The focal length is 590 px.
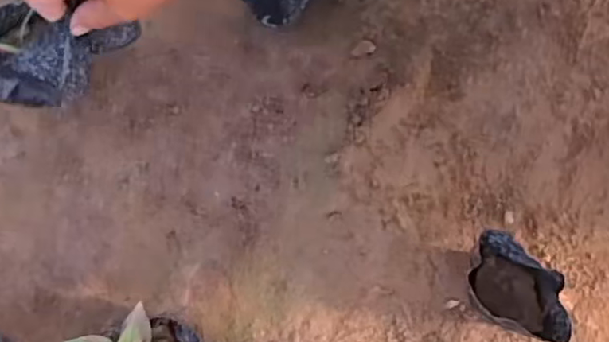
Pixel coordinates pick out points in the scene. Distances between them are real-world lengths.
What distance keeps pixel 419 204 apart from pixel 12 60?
1.173ft

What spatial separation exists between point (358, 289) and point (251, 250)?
100 mm

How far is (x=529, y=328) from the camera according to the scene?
0.469 metres

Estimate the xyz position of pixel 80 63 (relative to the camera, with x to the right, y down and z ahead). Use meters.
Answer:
(-0.184, -0.089, 0.484)

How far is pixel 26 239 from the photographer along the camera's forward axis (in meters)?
0.530

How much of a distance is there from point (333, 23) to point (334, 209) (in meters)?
0.188

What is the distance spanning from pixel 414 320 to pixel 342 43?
0.886 feet

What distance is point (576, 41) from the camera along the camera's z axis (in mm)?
589

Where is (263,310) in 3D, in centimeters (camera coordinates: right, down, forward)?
(-3.5, 12.2, 51.8)

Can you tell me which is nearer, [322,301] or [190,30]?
[322,301]

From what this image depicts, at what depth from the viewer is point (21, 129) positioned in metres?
0.554

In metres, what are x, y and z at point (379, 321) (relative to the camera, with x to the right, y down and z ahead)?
(0.066, 0.132, 0.519)

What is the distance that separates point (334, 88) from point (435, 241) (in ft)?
0.563

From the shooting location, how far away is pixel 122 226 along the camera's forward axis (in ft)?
1.756

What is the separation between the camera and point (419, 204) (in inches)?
21.25

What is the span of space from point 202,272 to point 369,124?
0.667 ft

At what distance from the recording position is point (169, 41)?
1.915 ft

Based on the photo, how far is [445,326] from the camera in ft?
1.678

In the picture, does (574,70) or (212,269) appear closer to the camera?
(212,269)

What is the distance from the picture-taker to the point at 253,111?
0.563 m
